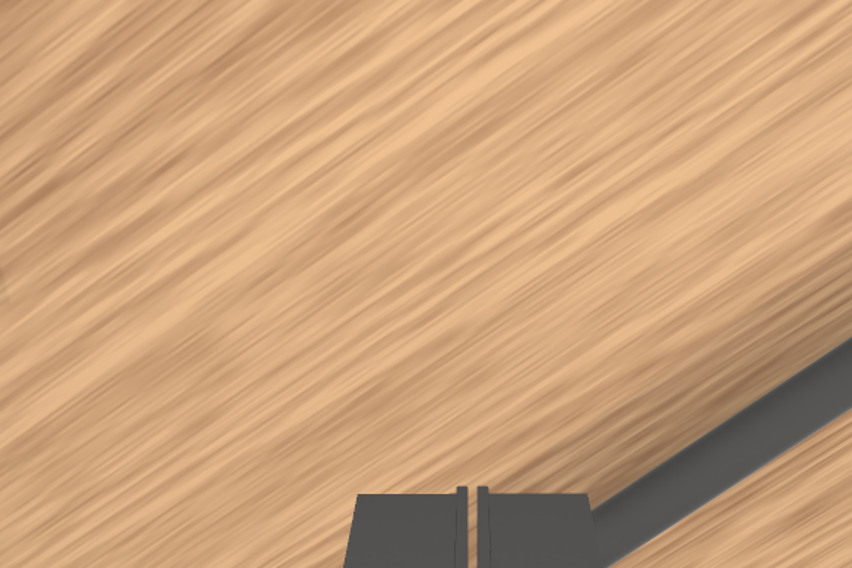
To center on the pen seen at (x=771, y=425), the arm must translate right.
The lateral offset of pixel (x=697, y=406) from the gripper fingertips is 4 cm to the right.
The lateral shift required before the jaws line up with pixel (x=95, y=481) is 6 cm to the left.
